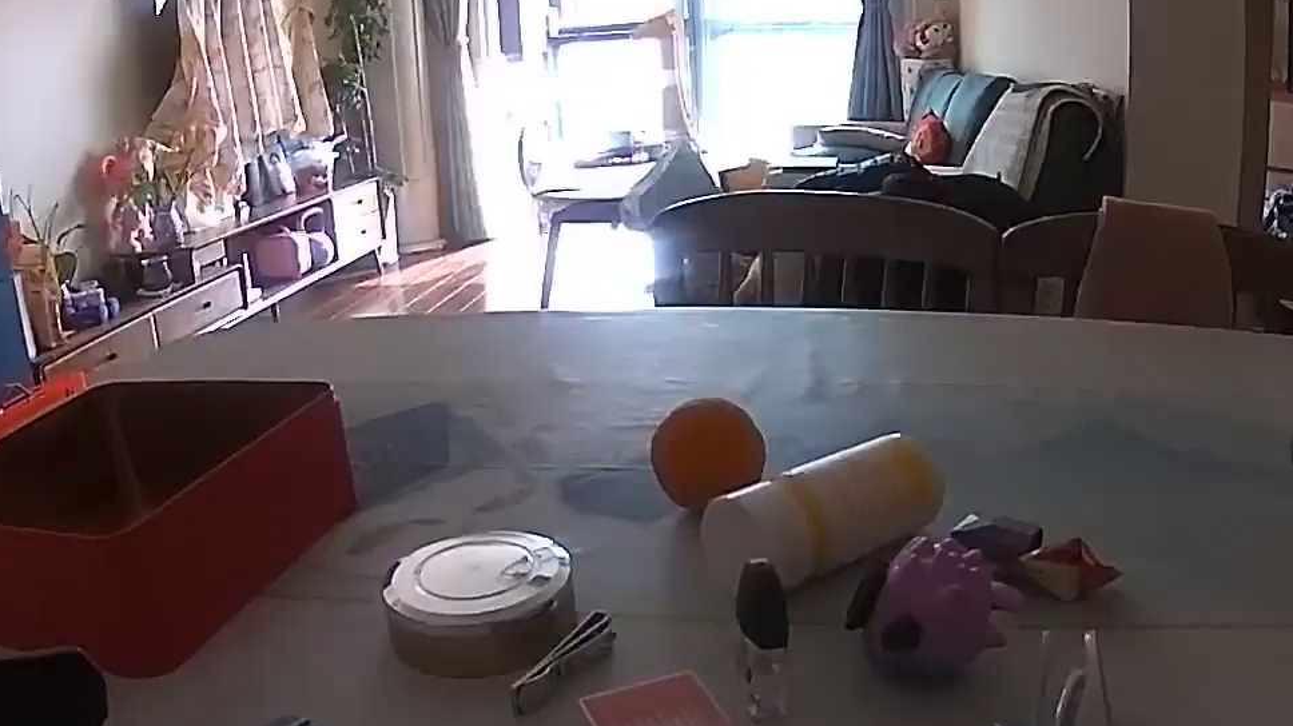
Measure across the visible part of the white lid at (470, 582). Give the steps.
Physical size ≈ 7.3 cm
Opposite edges: (384, 592), (569, 571)
Size in pixels = sqrt((569 - 384)^2 + (592 - 571)^2) = 186 px
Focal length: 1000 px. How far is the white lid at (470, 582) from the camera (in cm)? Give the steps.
Depth = focal length * physical size / size in pixels = 1000 * 7.3 / 186 = 39.2 cm
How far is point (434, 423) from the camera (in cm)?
61.4
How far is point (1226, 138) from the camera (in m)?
1.915
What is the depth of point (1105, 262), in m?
1.075
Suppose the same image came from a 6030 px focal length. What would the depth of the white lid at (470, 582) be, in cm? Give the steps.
Depth = focal length * physical size / size in pixels = 6030 * 7.3 / 186 = 236.7 cm
